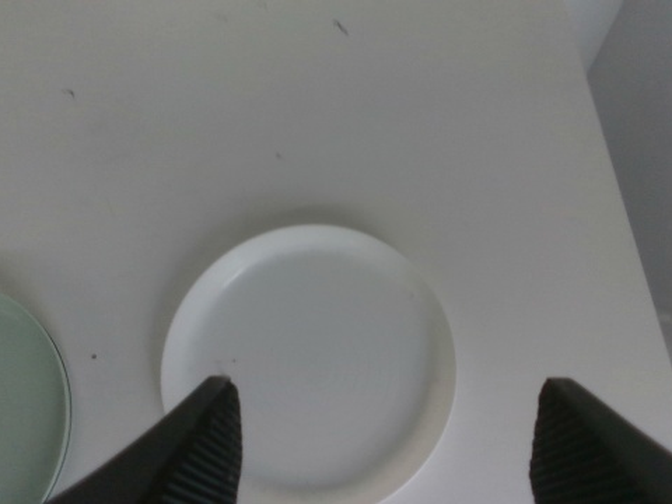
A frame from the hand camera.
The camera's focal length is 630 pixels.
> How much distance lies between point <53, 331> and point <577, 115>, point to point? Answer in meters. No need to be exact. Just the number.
0.40
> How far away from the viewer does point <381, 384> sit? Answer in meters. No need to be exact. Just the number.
0.41
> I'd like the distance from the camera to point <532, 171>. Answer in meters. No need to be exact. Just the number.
0.44
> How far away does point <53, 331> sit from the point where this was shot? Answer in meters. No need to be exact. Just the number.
0.45
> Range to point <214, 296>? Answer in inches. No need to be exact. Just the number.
17
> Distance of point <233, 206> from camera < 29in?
Yep
